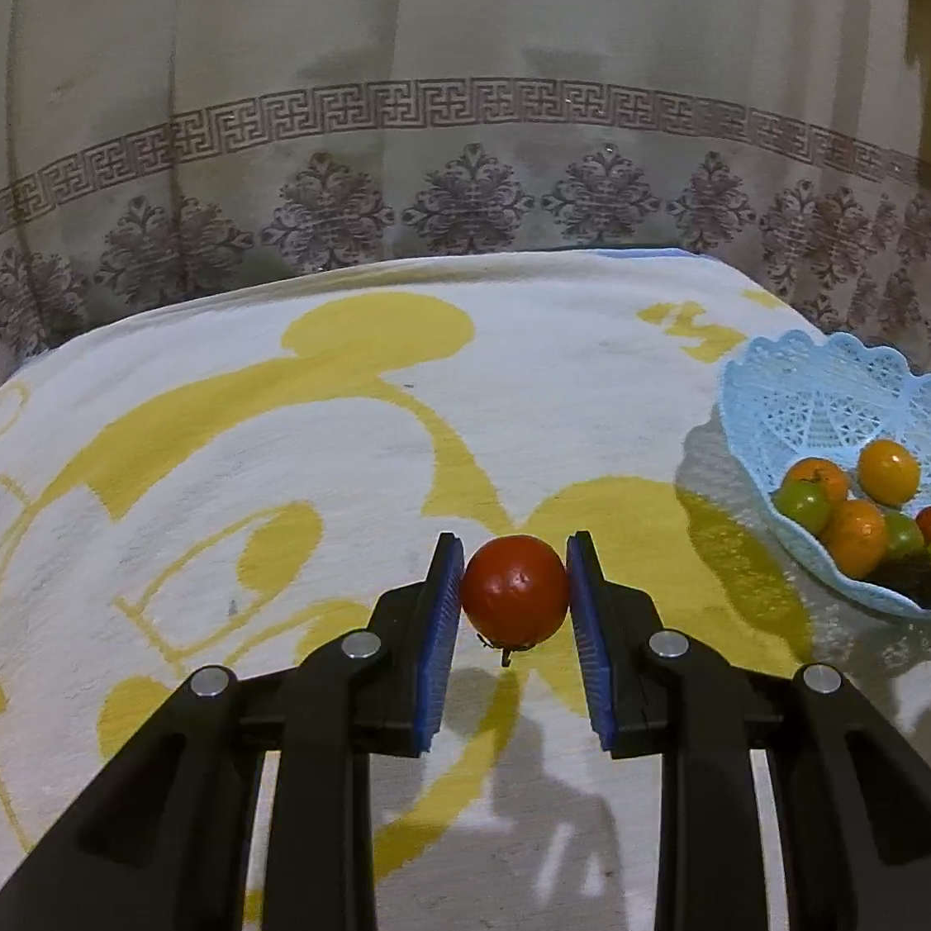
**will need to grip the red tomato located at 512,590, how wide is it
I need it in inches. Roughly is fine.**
about 1 in

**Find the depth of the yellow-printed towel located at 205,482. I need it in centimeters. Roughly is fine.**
about 25 cm

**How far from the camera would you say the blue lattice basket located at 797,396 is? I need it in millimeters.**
about 295 mm

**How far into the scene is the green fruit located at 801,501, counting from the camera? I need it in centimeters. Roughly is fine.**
about 20 cm

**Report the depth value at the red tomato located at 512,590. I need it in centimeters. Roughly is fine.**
about 11 cm

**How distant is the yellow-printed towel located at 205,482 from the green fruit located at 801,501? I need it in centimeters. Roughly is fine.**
about 31 cm

